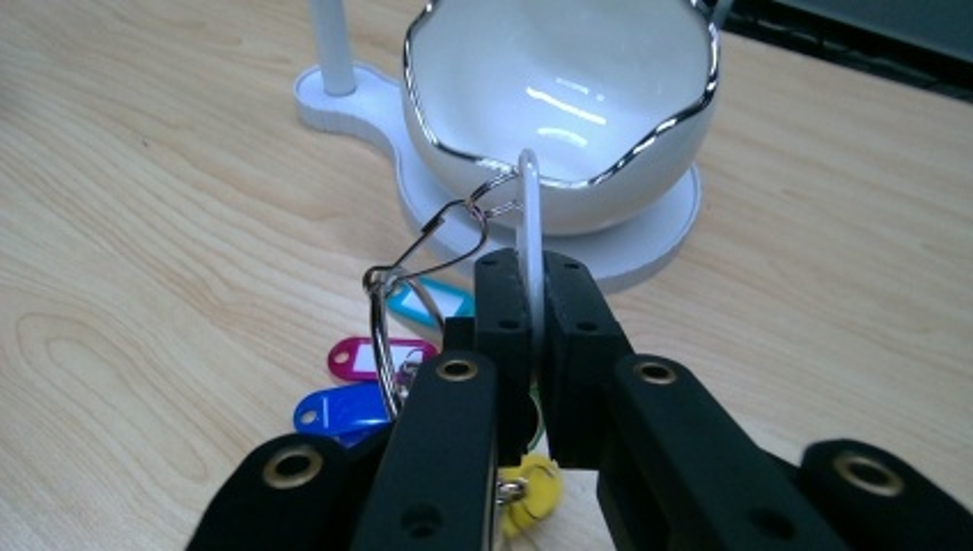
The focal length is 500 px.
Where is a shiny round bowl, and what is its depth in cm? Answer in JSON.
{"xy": [572, 79], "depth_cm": 26.6}
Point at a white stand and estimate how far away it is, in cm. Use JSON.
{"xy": [349, 102], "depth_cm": 30.8}
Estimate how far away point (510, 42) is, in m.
0.258
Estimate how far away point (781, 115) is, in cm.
34.0
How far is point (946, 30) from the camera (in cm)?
117.9
